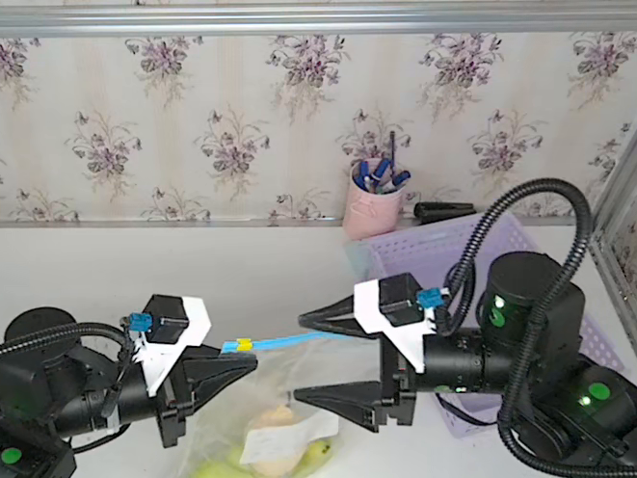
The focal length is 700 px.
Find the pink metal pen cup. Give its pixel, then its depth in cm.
(365, 213), 115.0 cm
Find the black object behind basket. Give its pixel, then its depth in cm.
(426, 212), 124.4 cm
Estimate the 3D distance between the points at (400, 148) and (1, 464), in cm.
85.3
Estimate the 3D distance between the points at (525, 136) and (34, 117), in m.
0.795
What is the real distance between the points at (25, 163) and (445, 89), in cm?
68.7
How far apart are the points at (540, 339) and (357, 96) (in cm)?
68.3
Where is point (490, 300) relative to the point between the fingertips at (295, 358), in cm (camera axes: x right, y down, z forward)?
14.4, -5.3, -8.2
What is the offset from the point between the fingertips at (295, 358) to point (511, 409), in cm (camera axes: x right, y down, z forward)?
16.0, 3.0, -8.4
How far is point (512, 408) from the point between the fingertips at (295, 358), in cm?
18.4
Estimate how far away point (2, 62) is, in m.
1.031
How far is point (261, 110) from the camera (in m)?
1.113
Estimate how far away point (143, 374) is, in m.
0.607
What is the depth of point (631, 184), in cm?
119.0
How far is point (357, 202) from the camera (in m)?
1.144
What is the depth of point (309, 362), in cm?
69.4
